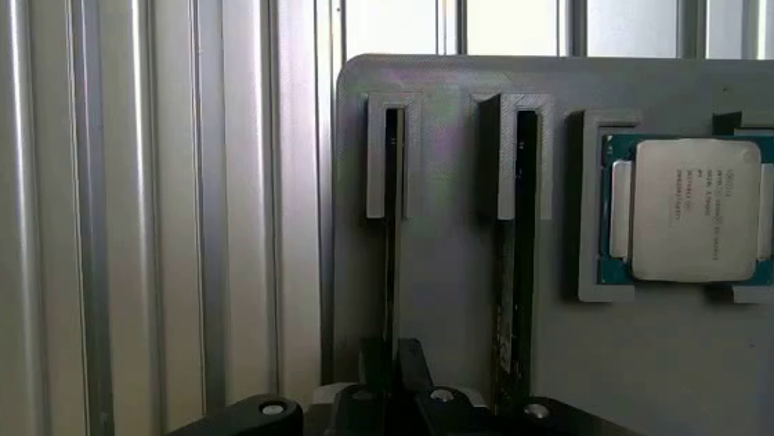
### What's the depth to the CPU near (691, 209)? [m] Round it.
The CPU near (691, 209) sits about 0.16m away.

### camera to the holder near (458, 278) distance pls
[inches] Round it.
The depth is 7in.

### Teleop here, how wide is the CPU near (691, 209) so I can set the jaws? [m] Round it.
Maybe 0.05m.

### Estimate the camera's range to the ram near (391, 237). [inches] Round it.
The camera is 6in from the ram near (391, 237).

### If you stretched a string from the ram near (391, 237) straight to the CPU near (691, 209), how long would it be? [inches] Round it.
Around 3in, point to point.

